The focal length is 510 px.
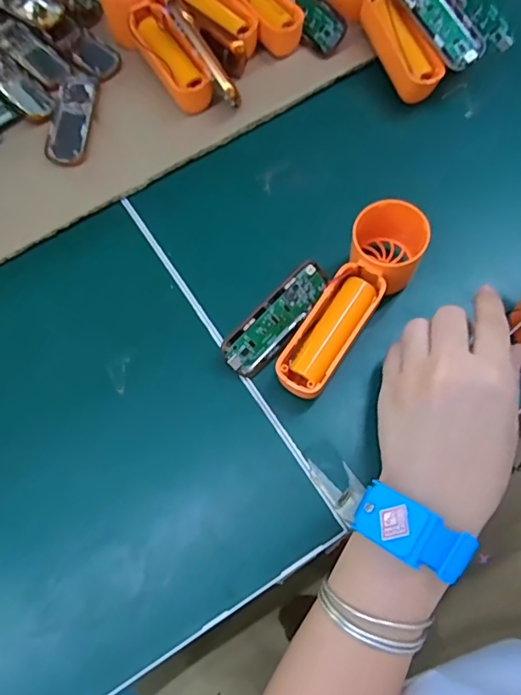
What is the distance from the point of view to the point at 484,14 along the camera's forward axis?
0.389m

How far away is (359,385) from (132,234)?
189 mm

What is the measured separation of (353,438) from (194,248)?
0.170 metres

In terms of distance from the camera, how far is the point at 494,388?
246 millimetres

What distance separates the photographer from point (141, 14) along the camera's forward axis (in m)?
0.393

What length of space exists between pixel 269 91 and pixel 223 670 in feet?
1.448

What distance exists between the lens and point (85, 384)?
1.205 ft

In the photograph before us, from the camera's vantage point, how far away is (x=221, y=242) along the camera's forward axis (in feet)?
1.198

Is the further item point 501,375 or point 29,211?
point 29,211

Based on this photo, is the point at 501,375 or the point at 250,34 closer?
the point at 501,375

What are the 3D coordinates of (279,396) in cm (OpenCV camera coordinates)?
(1.2, 3.1, 31.7)

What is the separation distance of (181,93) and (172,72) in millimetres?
14

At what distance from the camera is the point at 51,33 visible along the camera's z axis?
16.46 inches

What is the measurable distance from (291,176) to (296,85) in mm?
79

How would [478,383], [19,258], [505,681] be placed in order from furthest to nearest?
[19,258], [505,681], [478,383]

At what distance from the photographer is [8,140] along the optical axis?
0.383 meters

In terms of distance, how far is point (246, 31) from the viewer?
39.6 centimetres

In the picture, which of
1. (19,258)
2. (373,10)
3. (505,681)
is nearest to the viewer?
(505,681)

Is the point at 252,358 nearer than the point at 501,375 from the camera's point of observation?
No

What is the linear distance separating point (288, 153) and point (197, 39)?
0.323ft

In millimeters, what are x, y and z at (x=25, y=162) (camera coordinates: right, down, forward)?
(-172, -135, 375)

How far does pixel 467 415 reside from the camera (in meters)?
0.245

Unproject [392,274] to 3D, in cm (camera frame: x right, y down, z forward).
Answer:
(7.8, -4.3, 30.8)
